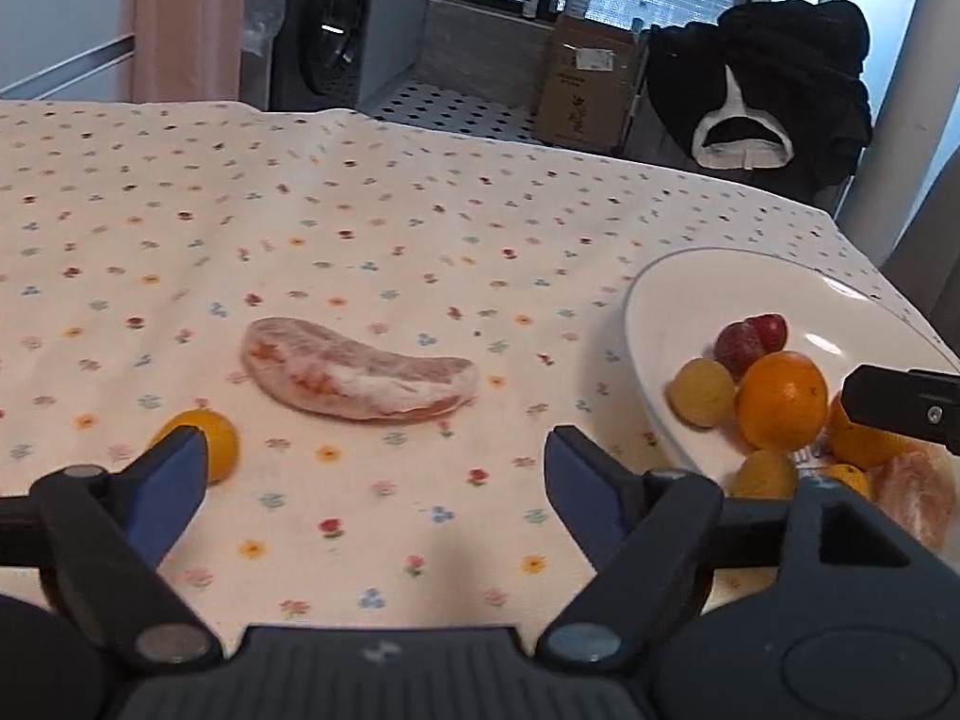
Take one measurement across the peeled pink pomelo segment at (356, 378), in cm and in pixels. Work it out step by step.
Actual size ≈ 8.4 cm
Opposite edges: (241, 350), (463, 405)
Apparent size = √((463 − 241)² + (405 − 350)²) = 229 px
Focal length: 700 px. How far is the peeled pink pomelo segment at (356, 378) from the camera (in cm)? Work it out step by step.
Depth = focal length × actual size ÷ apparent size = 700 × 8.4 ÷ 229 = 25.7 cm
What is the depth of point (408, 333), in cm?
29.7
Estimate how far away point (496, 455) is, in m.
0.247
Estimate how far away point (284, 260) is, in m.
0.333
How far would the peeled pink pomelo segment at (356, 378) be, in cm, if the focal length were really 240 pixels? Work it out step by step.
Depth = focal length × actual size ÷ apparent size = 240 × 8.4 ÷ 229 = 8.8 cm
